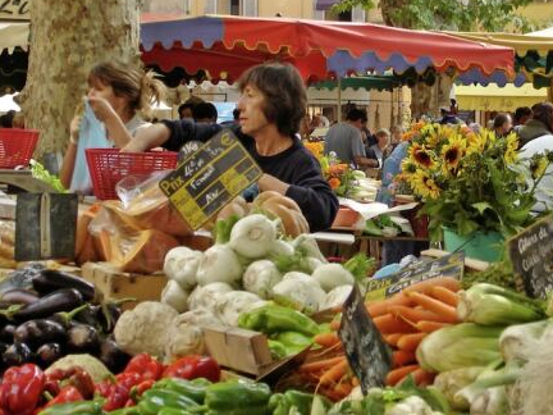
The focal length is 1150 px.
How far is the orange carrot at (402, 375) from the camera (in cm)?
293.0
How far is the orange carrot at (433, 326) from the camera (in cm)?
294.9
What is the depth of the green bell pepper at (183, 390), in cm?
302.9
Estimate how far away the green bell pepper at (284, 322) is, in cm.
336.9
